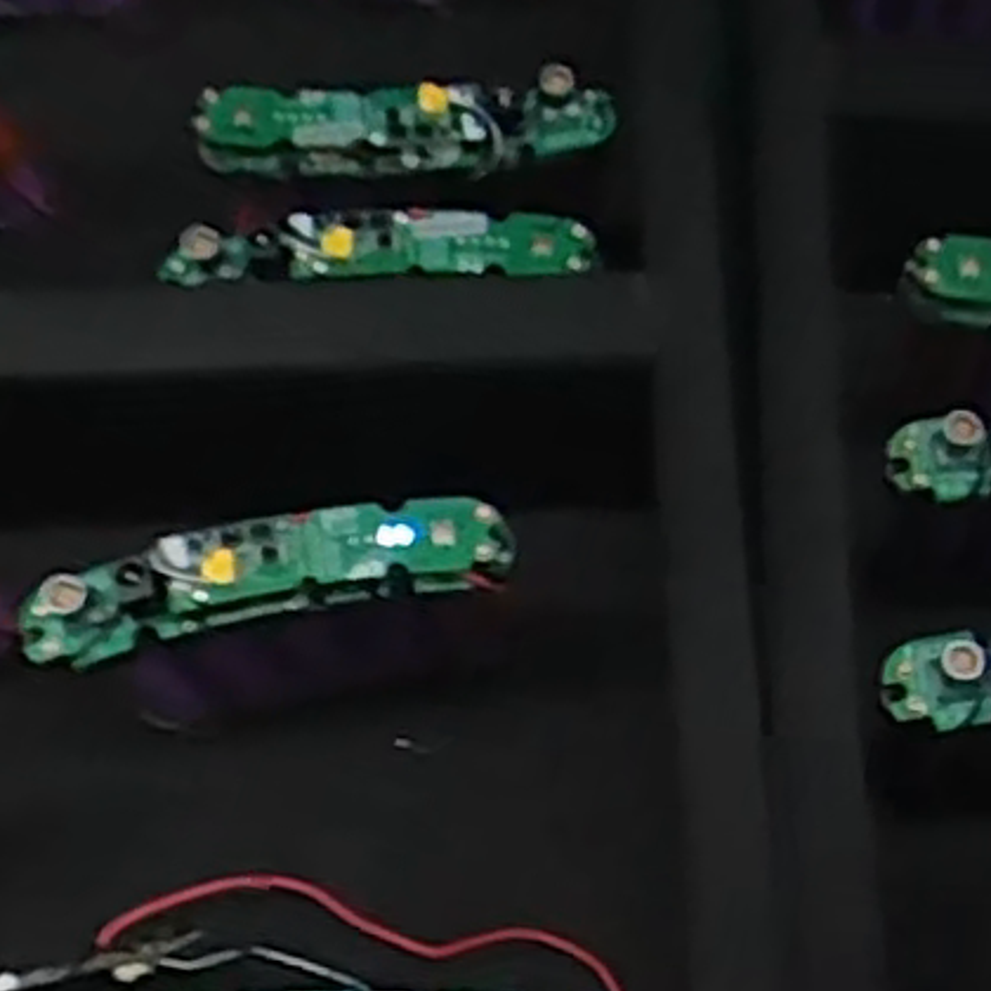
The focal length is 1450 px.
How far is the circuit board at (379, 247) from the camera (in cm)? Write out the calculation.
Edges: (164, 256), (599, 242)
Physical size ~ 11.9 cm
Size in pixels = sqrt((599 - 164)**2 + (256 - 242)**2) = 435 px
Distance = focal length * physical size / size in pixels = 1450 * 11.9 / 435 = 39.7 cm
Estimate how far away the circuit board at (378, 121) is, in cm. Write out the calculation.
Edges: (195, 145), (618, 116)
Physical size ~ 12.2 cm
Size in pixels = sqrt((618 - 195)**2 + (145 - 116)**2) = 424 px
Distance = focal length * physical size / size in pixels = 1450 * 12.2 / 424 = 41.7 cm
